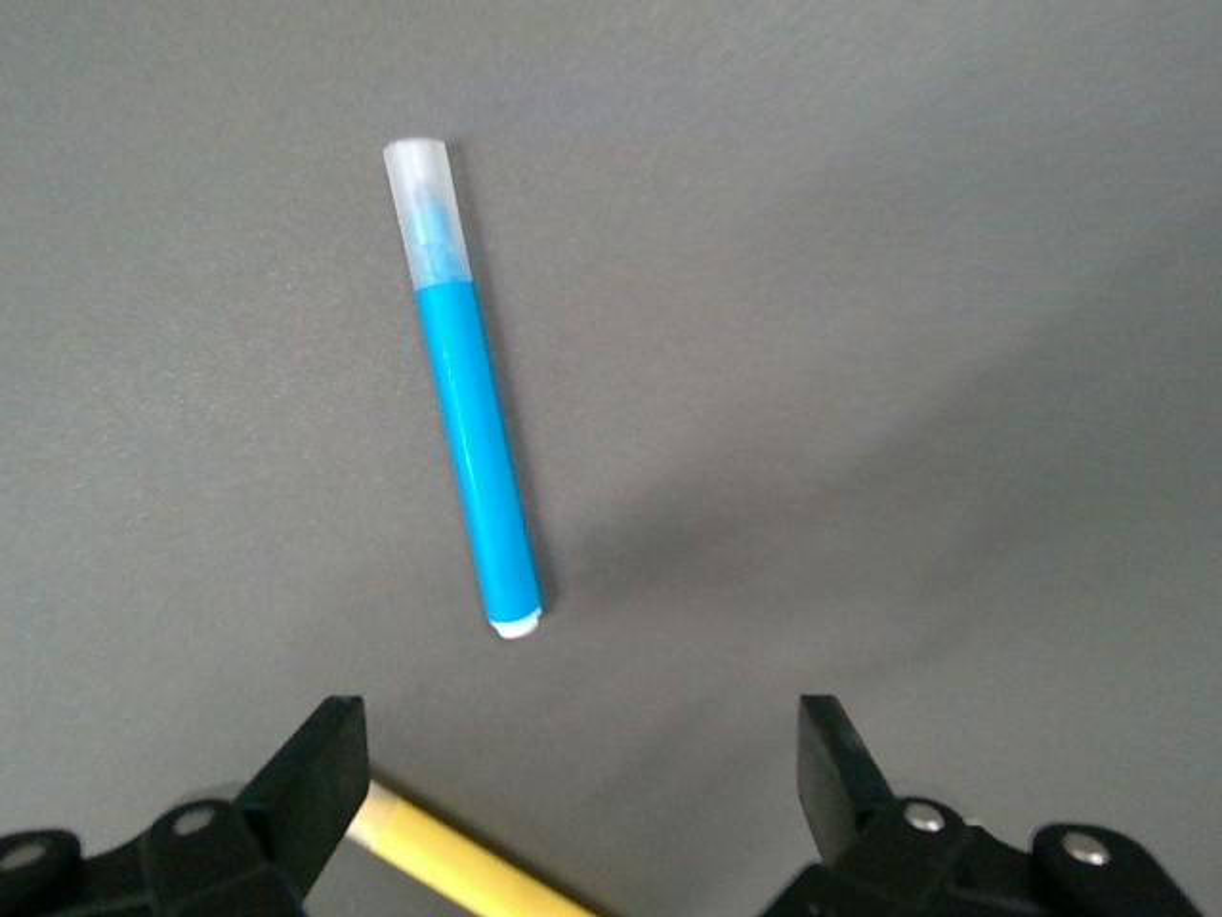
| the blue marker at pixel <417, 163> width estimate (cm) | 1.4 |
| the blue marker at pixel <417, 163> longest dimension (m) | 0.131 |
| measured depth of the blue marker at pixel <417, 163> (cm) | 17.8 |
